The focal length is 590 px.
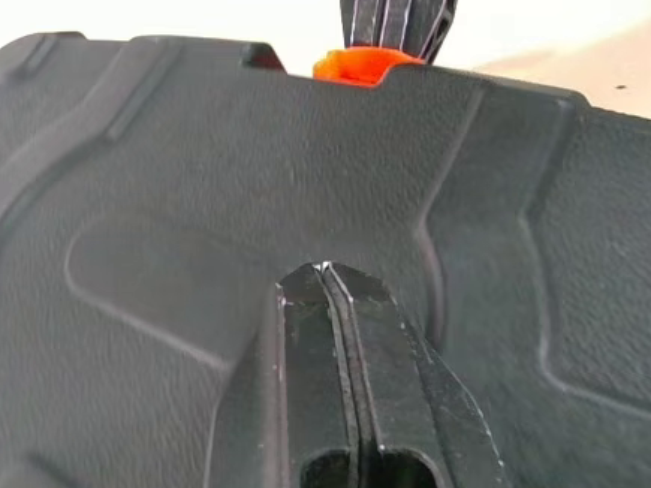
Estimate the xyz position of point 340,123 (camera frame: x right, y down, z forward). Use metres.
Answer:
(0.003, -0.026, 0.131)

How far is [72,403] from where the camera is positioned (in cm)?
10.7

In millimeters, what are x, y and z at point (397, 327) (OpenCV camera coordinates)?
(10, 12, 84)

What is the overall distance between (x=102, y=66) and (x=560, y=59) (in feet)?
0.471

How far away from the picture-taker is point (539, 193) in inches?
4.43

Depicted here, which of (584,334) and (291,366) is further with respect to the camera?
(584,334)

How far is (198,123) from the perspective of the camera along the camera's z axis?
0.467 feet

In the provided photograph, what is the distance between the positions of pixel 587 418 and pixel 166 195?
3.65 inches

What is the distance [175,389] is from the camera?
102 mm

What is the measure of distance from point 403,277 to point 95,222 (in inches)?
2.83

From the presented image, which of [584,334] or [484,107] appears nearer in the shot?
[584,334]

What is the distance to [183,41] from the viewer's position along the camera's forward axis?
6.34 inches

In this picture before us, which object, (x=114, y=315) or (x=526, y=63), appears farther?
(x=526, y=63)

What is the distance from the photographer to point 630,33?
0.650ft

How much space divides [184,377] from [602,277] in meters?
0.073

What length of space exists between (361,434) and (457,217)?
6.0cm

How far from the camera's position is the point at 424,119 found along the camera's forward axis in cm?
12.7

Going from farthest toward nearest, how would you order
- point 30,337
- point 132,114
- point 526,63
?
1. point 526,63
2. point 132,114
3. point 30,337

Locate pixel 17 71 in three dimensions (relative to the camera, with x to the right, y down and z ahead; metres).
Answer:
(-0.096, -0.054, 0.177)

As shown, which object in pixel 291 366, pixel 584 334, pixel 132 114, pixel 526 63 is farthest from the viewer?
pixel 526 63

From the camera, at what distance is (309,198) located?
0.399ft

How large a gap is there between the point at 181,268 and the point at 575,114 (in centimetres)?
8.4

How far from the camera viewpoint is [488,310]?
3.98 inches
